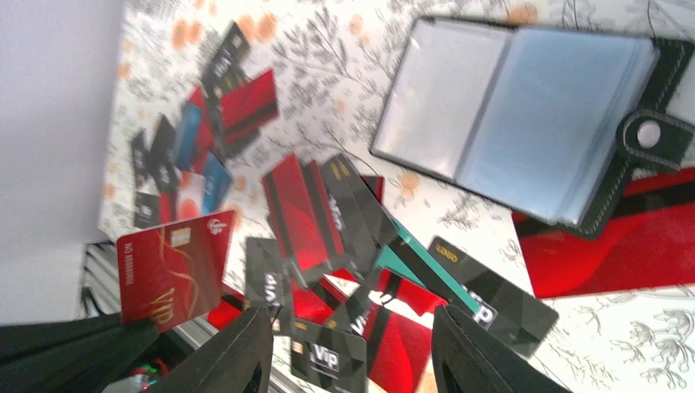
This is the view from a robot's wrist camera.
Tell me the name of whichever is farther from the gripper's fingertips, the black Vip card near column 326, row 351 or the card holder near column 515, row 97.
the black Vip card
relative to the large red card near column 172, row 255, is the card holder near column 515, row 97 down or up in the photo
up
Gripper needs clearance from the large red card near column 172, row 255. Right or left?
right
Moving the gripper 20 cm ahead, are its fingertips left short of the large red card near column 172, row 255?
no
